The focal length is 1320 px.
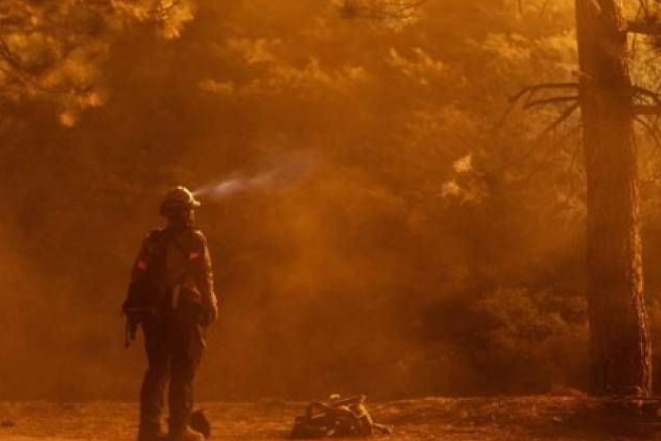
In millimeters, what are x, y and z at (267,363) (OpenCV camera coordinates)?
(-960, 2169, 19937)

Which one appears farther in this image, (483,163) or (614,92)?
(483,163)

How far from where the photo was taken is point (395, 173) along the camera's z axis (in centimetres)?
2229

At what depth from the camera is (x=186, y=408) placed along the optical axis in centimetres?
1116

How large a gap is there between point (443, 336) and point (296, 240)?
3.33 m

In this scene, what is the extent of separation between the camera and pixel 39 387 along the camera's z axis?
20725mm

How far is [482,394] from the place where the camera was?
61.1 feet

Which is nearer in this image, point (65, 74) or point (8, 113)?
point (65, 74)

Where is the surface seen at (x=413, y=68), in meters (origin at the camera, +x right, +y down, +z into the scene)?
(1.54, -2.81, 24.35)

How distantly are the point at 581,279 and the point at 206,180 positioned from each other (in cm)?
692

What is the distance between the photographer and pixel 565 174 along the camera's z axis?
16.3 m

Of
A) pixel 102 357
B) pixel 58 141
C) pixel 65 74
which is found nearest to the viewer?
pixel 65 74

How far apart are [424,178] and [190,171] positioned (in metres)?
4.40

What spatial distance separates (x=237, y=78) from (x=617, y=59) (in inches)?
534

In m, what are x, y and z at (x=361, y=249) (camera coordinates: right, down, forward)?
(0.50, 0.47, 21.33)

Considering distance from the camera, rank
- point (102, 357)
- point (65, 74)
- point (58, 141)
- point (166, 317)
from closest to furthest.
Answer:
point (166, 317)
point (65, 74)
point (102, 357)
point (58, 141)

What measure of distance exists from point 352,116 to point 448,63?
7.65 ft

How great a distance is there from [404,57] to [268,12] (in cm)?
345

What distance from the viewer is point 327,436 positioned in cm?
1183

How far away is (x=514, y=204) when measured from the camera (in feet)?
68.9

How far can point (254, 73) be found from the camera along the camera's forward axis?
25479mm

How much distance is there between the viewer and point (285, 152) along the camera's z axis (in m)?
23.3

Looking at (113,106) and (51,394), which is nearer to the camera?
(51,394)
